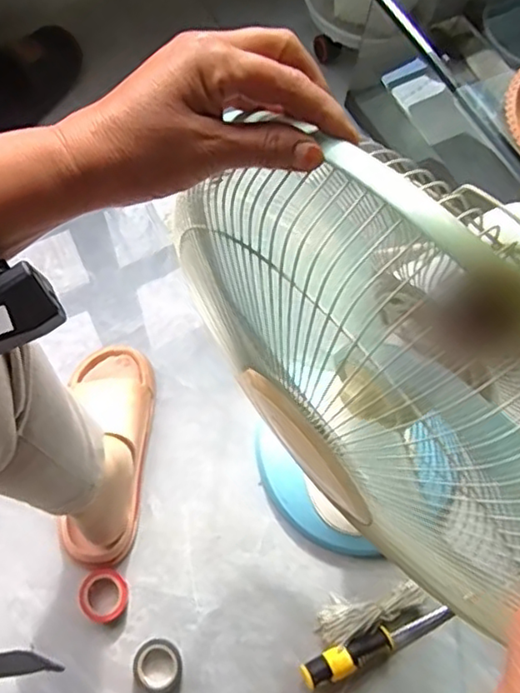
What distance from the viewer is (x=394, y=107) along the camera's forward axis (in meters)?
1.028

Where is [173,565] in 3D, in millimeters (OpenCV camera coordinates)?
(-105, 263, 763)

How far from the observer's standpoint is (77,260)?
0.875m

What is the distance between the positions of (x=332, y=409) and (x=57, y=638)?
483mm

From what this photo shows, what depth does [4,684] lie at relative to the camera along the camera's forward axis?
0.699 meters

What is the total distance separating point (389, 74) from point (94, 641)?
0.957m

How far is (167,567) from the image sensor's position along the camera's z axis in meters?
0.761

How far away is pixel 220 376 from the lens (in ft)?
2.770

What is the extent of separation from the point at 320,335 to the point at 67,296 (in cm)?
51.7

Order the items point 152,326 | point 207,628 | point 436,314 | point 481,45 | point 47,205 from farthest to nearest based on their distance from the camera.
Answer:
point 481,45 → point 152,326 → point 207,628 → point 436,314 → point 47,205

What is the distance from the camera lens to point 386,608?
75.8cm

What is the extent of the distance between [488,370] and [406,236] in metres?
0.104

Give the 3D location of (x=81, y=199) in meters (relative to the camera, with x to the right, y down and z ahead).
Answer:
(-0.085, -0.070, 0.287)

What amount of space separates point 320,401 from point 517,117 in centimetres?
50.9

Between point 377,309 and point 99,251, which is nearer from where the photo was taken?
point 377,309

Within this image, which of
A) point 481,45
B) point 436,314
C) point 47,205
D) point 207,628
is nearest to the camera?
point 47,205

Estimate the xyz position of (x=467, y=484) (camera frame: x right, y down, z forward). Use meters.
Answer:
(0.138, 0.092, 0.440)

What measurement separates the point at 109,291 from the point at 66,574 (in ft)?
1.224

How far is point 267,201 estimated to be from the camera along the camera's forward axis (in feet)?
1.462

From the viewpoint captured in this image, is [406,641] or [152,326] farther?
[152,326]

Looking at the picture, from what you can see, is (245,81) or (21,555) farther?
(21,555)

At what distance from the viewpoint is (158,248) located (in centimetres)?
92.7

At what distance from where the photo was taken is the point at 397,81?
1.050 meters
